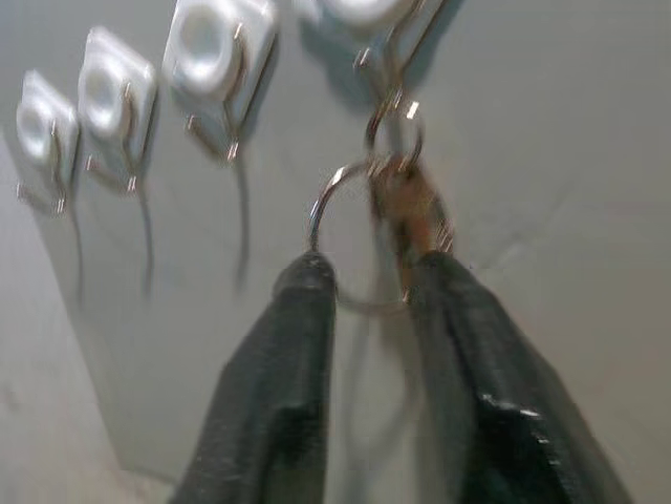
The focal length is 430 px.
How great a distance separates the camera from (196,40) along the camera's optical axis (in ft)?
0.470

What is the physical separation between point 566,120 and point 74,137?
0.689ft

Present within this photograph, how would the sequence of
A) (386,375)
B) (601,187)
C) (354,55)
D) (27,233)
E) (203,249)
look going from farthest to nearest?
(27,233) > (203,249) > (386,375) > (354,55) > (601,187)

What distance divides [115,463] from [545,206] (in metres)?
0.304

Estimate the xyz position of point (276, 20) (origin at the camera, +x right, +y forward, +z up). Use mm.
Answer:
(-19, 136, 72)

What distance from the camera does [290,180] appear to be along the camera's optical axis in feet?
0.487

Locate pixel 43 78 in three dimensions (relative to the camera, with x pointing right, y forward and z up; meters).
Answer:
(-0.141, 0.204, 0.081)

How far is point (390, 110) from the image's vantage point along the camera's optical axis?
123 millimetres

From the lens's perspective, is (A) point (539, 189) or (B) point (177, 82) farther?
(B) point (177, 82)

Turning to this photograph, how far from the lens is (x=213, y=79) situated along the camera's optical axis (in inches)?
5.55

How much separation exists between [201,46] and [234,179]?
0.152ft

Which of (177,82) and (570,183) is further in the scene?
(177,82)

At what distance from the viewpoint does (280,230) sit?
6.17 inches

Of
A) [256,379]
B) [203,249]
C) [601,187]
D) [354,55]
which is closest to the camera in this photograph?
[256,379]

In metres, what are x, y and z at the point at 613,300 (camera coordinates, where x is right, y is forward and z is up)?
(0.071, 0.107, -0.014)

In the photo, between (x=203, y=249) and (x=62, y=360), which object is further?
(x=62, y=360)

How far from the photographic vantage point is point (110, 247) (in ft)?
0.710

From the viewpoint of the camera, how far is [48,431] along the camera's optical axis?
0.322 m

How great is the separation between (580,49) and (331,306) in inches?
3.23

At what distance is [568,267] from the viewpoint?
0.111m

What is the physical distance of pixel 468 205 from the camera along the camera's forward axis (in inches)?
4.69

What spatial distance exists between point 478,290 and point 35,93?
229 millimetres
